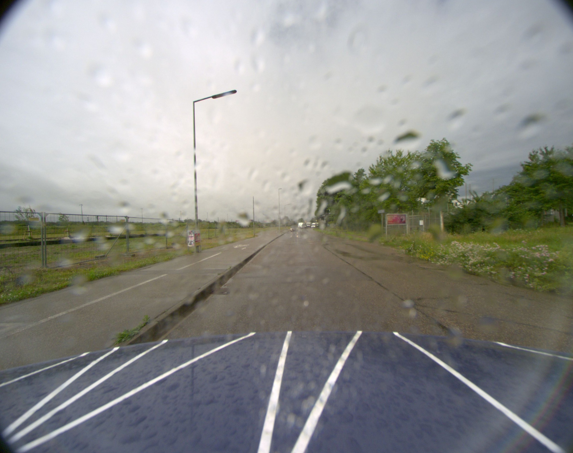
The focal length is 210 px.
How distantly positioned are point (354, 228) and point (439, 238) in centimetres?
2153

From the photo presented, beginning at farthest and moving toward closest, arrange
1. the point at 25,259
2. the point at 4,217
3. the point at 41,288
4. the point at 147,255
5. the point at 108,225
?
the point at 25,259, the point at 147,255, the point at 108,225, the point at 4,217, the point at 41,288

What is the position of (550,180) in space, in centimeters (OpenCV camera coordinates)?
(2777, -477, 2130)

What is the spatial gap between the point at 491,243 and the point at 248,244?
15.0 meters

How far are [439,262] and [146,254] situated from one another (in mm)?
14244

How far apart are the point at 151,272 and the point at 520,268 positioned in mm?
10914

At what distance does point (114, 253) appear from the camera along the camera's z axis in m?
13.4

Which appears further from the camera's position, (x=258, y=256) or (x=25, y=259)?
(x=25, y=259)

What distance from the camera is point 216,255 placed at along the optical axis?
11.1 metres

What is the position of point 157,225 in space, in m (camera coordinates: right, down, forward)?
(-7.85, -0.08, 12.78)

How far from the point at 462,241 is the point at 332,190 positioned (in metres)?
41.5

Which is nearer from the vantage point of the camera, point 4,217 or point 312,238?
point 4,217

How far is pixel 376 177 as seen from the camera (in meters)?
22.1

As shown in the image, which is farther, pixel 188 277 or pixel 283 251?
pixel 283 251

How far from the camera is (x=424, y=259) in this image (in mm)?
8425

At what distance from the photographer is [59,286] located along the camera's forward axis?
5.46 meters

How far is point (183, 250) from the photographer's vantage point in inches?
514

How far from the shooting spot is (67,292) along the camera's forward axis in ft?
16.8

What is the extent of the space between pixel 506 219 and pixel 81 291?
21.6 m

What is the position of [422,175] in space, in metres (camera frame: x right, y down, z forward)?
(9.21, -3.41, 13.84)

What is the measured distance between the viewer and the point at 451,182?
497 inches

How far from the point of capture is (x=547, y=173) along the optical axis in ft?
70.6

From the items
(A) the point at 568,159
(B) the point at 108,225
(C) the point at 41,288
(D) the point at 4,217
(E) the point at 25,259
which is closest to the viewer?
(C) the point at 41,288
